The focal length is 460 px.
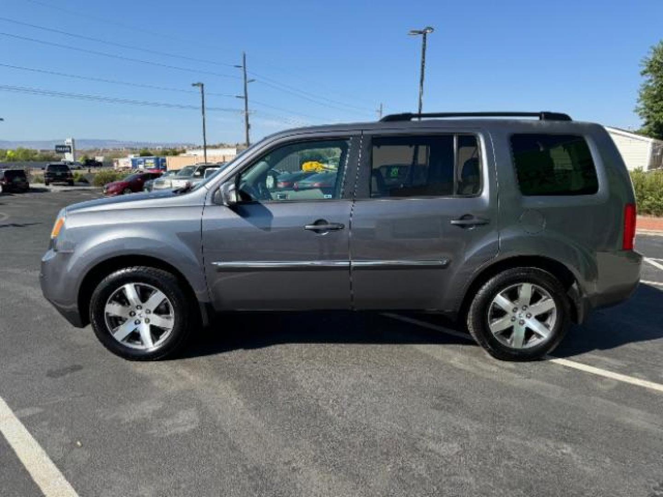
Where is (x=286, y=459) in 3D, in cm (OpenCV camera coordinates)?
(-25, 117, 256)

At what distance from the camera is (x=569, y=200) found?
3.57 meters

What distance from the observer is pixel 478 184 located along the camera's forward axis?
11.7ft

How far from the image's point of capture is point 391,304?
372cm

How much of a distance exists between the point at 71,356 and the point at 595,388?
13.6ft

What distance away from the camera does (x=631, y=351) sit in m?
4.01

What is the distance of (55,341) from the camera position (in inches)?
168

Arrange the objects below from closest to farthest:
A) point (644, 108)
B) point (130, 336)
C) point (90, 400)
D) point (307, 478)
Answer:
point (307, 478) < point (90, 400) < point (130, 336) < point (644, 108)

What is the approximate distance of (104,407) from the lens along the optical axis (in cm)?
311

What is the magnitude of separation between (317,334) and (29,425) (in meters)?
2.33

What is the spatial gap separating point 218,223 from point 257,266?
439 millimetres

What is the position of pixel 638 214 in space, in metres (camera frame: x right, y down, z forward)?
(9.60, -1.07, 14.49)

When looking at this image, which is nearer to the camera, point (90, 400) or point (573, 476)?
point (573, 476)

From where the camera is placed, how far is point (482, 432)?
282 cm

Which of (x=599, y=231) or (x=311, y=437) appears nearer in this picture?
(x=311, y=437)

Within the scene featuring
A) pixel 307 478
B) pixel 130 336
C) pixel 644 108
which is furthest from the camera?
pixel 644 108

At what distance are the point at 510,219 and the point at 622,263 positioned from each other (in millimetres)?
1011

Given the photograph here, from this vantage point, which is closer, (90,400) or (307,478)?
(307,478)

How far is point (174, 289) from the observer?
365 cm

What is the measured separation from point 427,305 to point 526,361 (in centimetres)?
94

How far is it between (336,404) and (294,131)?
210cm

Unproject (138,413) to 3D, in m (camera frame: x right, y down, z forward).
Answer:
(-1.26, 1.08, 3.02)

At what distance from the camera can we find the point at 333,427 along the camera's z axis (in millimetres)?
2867
